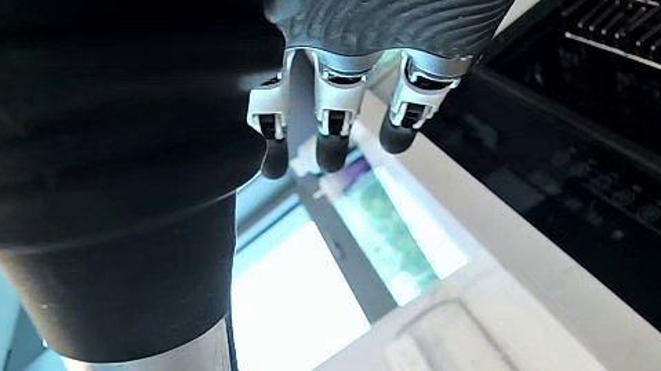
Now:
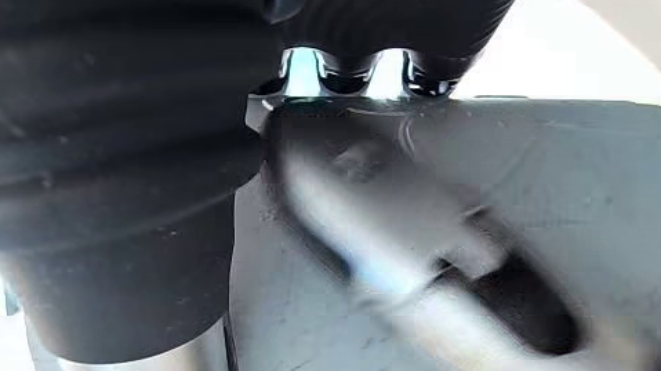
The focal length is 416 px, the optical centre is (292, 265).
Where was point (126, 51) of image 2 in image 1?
on the gripper
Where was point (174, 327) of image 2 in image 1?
on the gripper
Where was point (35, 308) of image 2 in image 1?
on the gripper
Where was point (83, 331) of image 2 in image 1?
on the gripper
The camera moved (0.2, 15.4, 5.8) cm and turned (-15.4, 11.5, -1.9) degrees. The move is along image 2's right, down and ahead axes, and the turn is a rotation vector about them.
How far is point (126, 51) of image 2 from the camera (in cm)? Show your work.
Same point in image 1: it moves with the camera, so can't triangulate
Depth by eye ~ 4.2 cm
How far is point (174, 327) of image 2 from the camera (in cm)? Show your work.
Same point in image 1: it moves with the camera, so can't triangulate
Depth by eye ~ 6.4 cm
